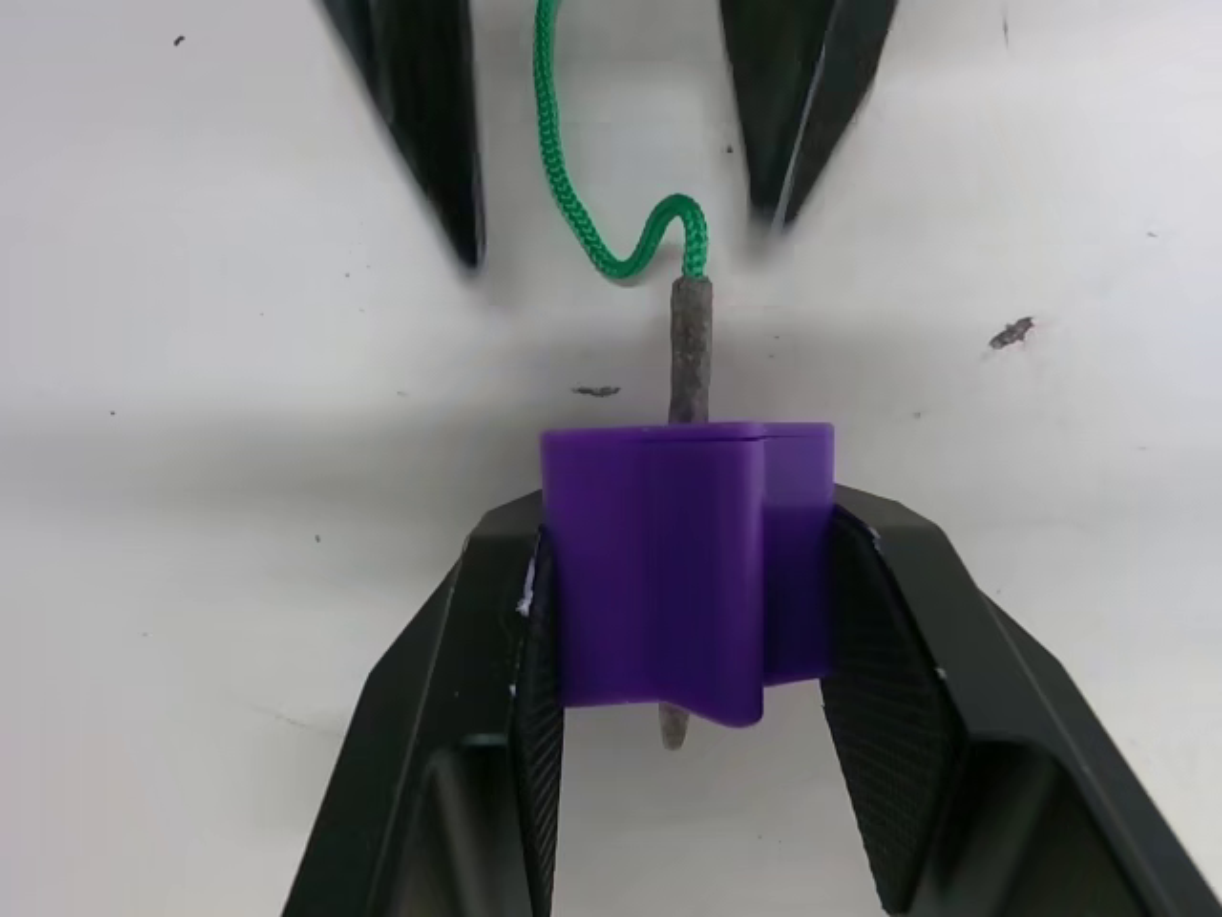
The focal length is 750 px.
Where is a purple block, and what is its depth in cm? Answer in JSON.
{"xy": [686, 562], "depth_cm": 7.5}
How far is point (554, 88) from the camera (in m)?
0.10
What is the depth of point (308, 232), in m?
0.10
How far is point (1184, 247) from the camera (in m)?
0.11
